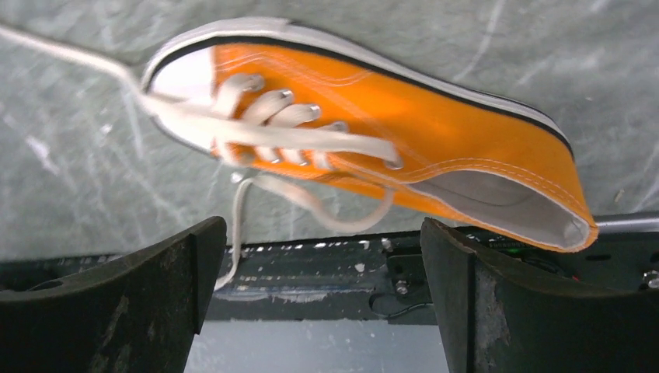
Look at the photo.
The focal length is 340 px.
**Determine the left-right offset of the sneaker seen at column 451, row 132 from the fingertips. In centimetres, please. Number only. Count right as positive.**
6.3

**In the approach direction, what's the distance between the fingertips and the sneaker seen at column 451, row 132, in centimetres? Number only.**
4.7

